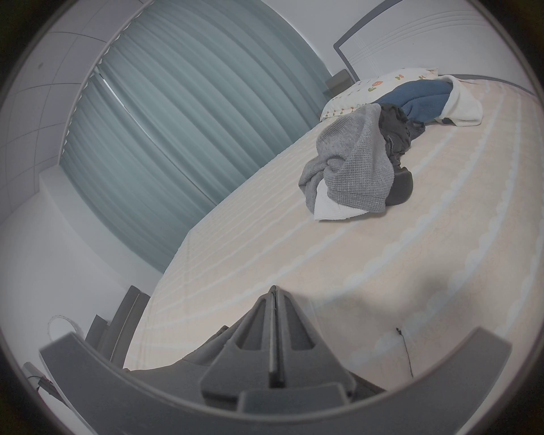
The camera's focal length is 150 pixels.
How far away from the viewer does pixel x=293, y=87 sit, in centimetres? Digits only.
104.2
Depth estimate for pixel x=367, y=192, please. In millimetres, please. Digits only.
163
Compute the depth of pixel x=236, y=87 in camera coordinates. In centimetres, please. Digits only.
97.5
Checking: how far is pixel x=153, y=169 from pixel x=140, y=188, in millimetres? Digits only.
310
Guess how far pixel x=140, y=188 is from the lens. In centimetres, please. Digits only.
129.1
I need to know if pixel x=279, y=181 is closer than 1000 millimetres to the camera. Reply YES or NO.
YES
